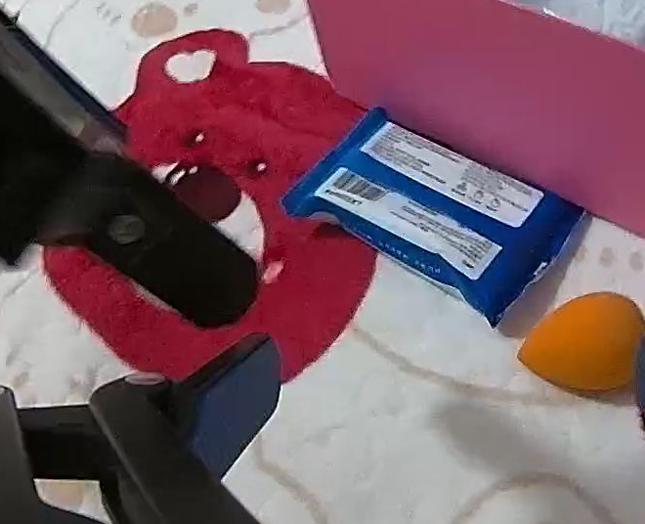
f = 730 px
[INFO] est. distance the surface at [461, 169] to the surface at [11, 287]: 250 mm.
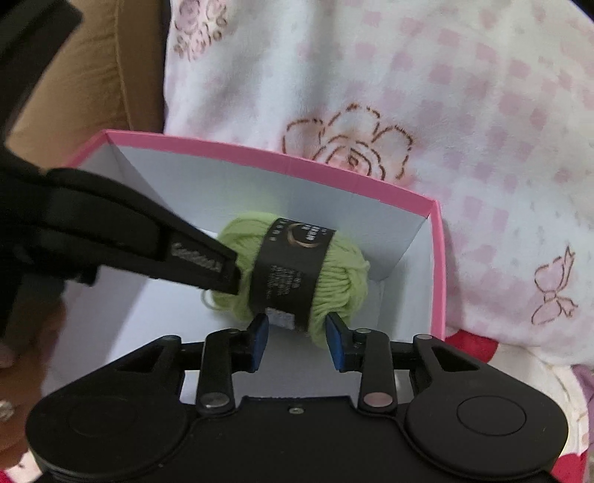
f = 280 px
[INFO] est. distance the surface at [368, 166] to the surface at [509, 171]: 142 mm.
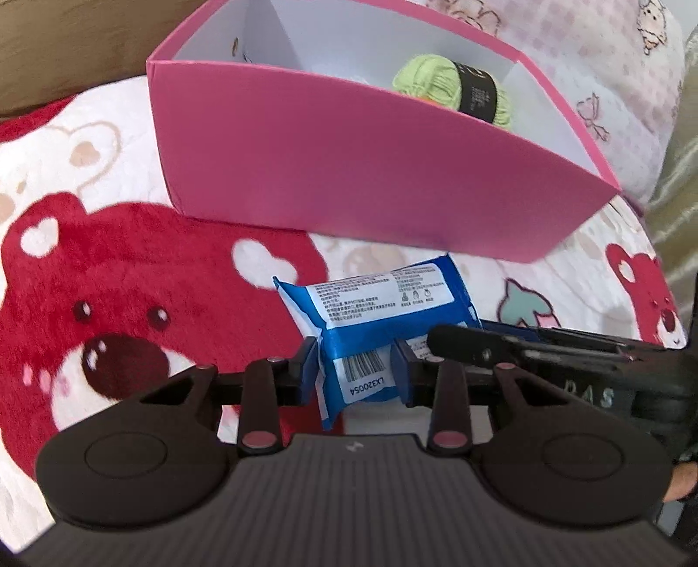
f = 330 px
[INFO] est. distance the surface at [226, 22] to the surface at [502, 124]: 256 mm.
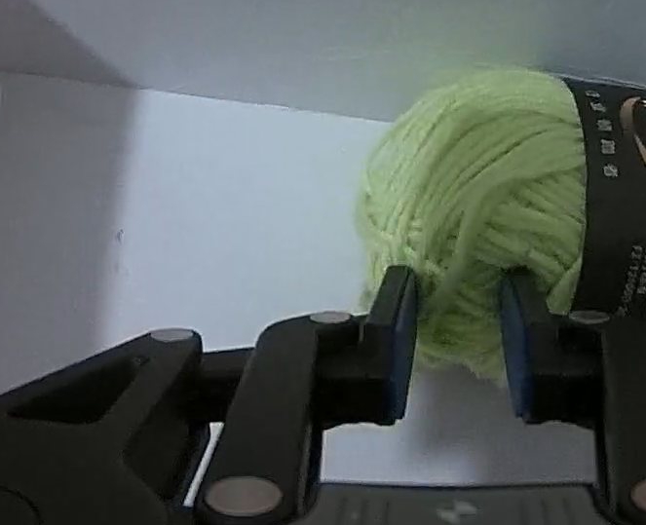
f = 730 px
[INFO] est. distance the surface at [255, 183] to the surface at [433, 36]: 72 mm.
